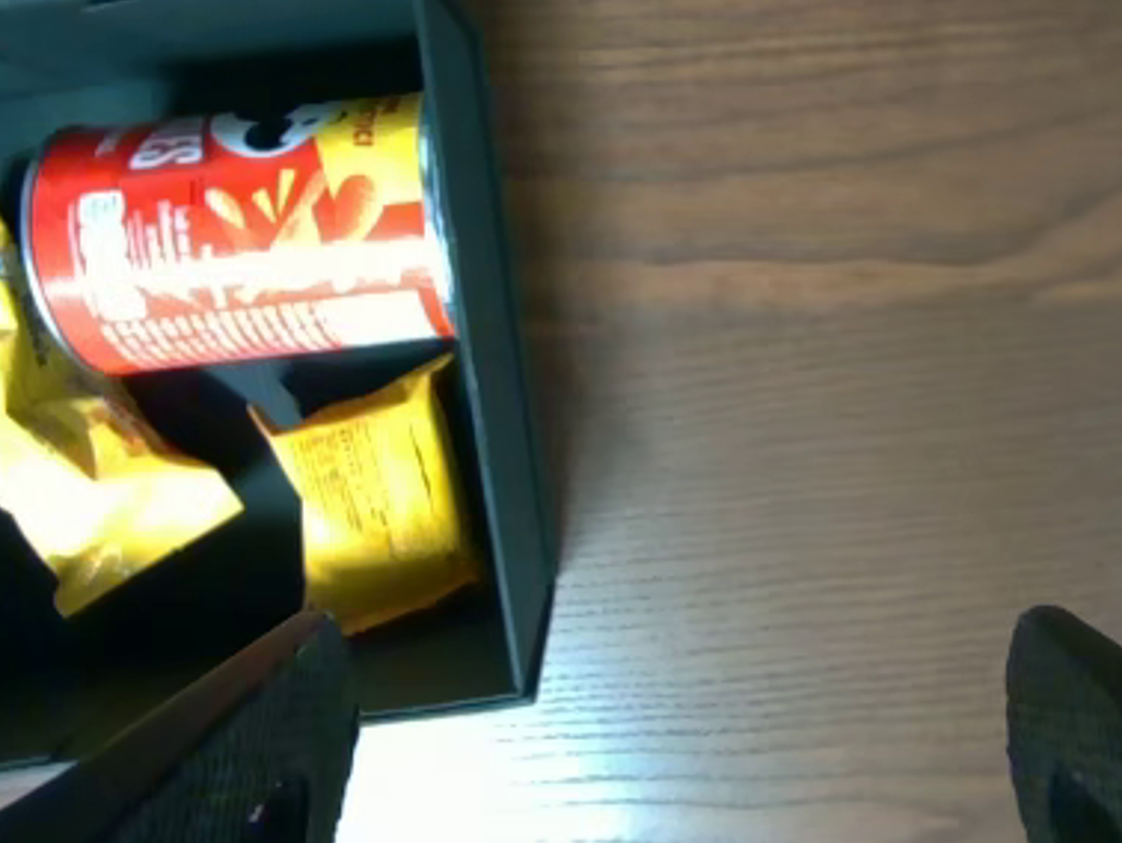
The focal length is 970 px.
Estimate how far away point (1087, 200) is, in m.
0.313
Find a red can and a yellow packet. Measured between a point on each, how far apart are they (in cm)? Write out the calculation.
Red can: at (230, 233), depth ≈ 23.1 cm
Yellow packet: at (111, 500), depth ≈ 26.8 cm
Offset across the image ≈ 8.7 cm
Depth offset = 26.8 - 23.1 = 3.7 cm
Straight-line distance = sqrt(offset across the image^2 + depth offset^2) = sqrt(8.7^2 + 3.7^2) = 9.5 cm
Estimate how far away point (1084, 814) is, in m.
0.077
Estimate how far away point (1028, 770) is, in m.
0.089
